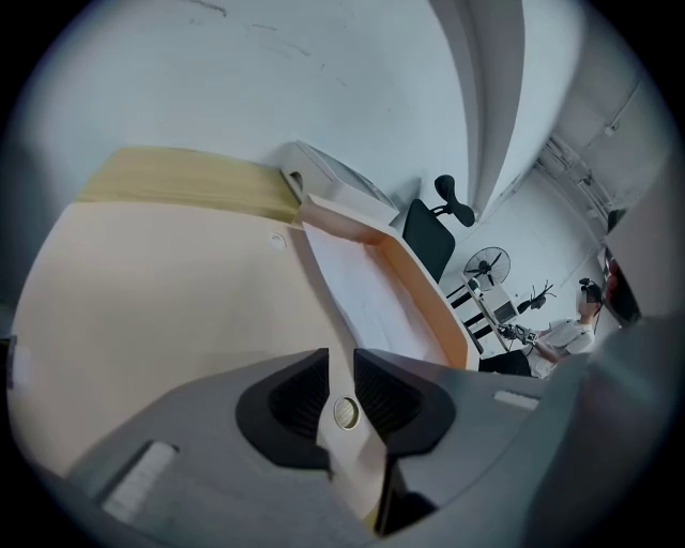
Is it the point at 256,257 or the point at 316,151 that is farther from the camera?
the point at 316,151

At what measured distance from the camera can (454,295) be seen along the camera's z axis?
2.541 meters

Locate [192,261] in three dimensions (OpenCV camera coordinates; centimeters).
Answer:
(-13.9, -0.9, 11.8)

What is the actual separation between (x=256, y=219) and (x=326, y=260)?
0.114 metres

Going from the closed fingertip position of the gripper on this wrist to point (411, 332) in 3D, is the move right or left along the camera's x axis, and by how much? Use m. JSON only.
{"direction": "right", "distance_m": 0.105}

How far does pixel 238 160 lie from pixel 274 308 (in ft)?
1.132

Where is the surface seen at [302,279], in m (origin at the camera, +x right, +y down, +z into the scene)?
(-0.047, 0.010, 0.188)

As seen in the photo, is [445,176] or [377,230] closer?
[377,230]

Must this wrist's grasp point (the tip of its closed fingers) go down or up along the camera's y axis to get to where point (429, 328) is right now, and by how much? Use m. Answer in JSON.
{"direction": "down", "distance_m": 0.054}

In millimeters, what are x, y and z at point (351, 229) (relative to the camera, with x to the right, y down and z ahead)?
(18, -76, 286)

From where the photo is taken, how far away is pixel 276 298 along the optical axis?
6.09 inches

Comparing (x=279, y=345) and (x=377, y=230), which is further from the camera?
(x=377, y=230)

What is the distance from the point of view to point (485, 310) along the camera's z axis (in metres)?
1.095

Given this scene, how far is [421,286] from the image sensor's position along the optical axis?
0.287m

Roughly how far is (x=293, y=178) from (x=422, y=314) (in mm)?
383

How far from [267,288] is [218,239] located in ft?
0.256

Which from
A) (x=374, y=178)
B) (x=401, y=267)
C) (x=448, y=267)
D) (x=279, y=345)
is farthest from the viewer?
(x=448, y=267)

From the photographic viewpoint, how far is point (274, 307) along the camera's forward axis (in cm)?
14.7

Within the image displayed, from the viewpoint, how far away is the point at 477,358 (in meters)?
0.211

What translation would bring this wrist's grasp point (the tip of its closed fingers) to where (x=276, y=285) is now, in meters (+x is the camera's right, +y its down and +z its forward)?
(-0.077, -0.039, 0.053)

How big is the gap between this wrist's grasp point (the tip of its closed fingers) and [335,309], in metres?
0.081

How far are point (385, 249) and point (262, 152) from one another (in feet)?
1.171

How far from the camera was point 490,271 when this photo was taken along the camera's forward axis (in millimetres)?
2061

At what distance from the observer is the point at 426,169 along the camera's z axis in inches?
26.04

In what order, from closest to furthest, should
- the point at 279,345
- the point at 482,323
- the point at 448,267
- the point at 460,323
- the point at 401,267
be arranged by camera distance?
the point at 279,345 < the point at 460,323 < the point at 401,267 < the point at 482,323 < the point at 448,267

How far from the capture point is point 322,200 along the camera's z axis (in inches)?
8.56

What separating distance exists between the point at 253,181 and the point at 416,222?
25.38 inches
